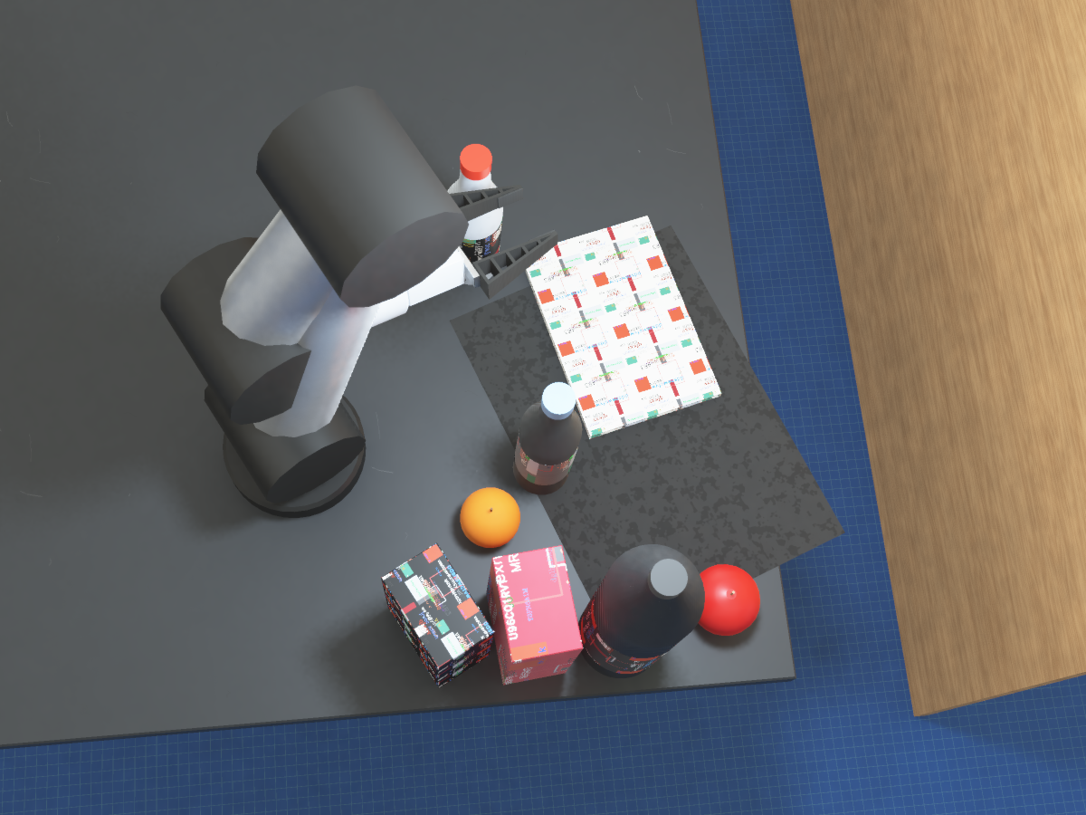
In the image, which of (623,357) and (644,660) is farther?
(623,357)

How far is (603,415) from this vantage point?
1.406 metres

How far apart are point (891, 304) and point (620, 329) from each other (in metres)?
0.718

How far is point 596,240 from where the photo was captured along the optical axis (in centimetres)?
146.9

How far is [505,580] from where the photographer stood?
1171 millimetres

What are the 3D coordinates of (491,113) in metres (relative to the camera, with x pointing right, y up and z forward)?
(-0.059, 0.340, 1.522)

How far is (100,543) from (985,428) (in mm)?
1088

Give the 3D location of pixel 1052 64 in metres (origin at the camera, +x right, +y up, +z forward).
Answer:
(0.567, 0.381, 1.464)

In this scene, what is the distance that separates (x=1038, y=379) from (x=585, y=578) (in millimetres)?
605

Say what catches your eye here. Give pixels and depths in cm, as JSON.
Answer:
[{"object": "box", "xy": [438, 615], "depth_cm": 117.7}]

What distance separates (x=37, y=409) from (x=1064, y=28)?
3.851ft

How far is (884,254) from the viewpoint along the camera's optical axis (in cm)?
201.4

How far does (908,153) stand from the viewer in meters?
1.895

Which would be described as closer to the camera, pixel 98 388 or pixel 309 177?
pixel 309 177

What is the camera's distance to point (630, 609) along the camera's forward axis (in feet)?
3.582

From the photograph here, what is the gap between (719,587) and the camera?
130.1 cm

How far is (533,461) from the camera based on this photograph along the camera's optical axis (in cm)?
127.6
